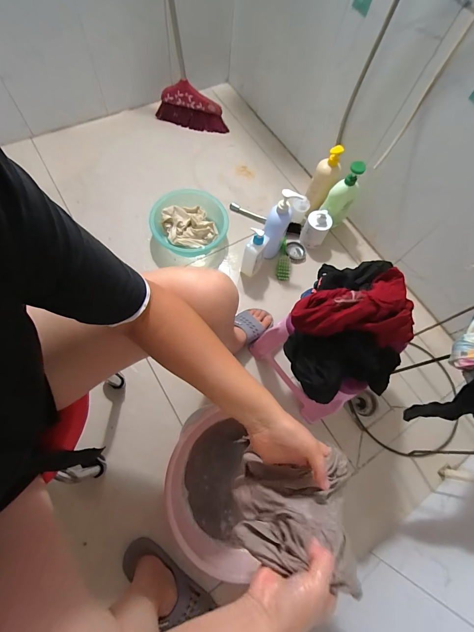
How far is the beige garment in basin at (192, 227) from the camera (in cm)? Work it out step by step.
Edges: (161, 227), (216, 227)
Actual span ≈ 19.4 cm
Span in the image = 216 - 161 = 55 px
Focal length ≈ 300 px
Depth = focal length * actual span / span in the image = 300 * 19.4 / 55 = 105.8 cm
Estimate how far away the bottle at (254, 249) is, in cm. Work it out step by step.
Edges: (261, 229), (247, 276)
Actual span ≈ 15.9 cm
Span in the image = sqrt((261 - 247)^2 + (276 - 229)^2) = 49 px
Depth = focal length * actual span / span in the image = 300 * 15.9 / 49 = 97.3 cm
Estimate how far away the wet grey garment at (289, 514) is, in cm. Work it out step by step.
Edges: (332, 447), (332, 594)
Actual span ≈ 19.8 cm
Span in the image = 594 - 447 = 147 px
Depth = focal length * actual span / span in the image = 300 * 19.8 / 147 = 40.4 cm
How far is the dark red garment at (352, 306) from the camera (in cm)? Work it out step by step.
Edges: (291, 310), (413, 310)
Actual span ≈ 21.6 cm
Span in the image = 413 - 291 = 122 px
Depth = focal length * actual span / span in the image = 300 * 21.6 / 122 = 53.1 cm
